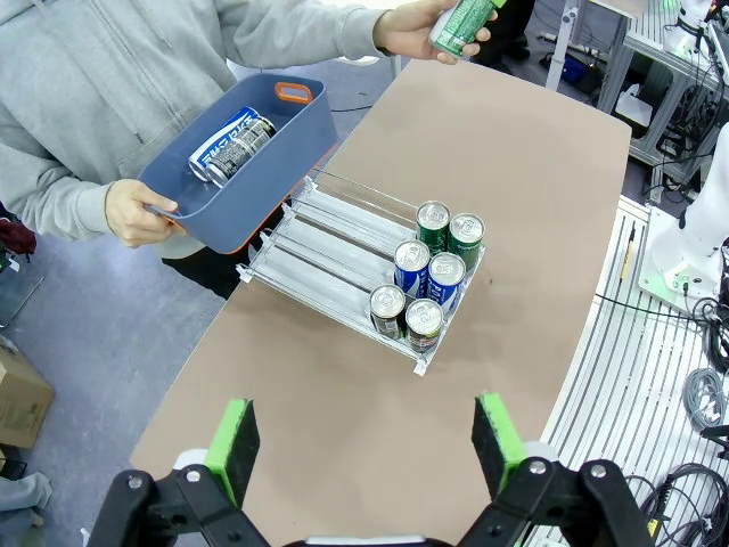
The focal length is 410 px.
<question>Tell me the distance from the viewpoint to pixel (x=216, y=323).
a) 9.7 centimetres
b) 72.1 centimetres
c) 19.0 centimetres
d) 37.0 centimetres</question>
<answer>b</answer>
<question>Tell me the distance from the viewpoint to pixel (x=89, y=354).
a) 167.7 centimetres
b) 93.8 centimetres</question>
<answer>a</answer>
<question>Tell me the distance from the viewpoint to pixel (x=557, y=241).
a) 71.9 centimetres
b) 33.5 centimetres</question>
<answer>a</answer>
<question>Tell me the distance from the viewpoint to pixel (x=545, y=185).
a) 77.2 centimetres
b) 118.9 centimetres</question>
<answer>a</answer>
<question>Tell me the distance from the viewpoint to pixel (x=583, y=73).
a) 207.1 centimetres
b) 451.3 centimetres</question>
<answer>a</answer>
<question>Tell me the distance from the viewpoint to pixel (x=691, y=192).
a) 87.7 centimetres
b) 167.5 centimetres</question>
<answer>b</answer>
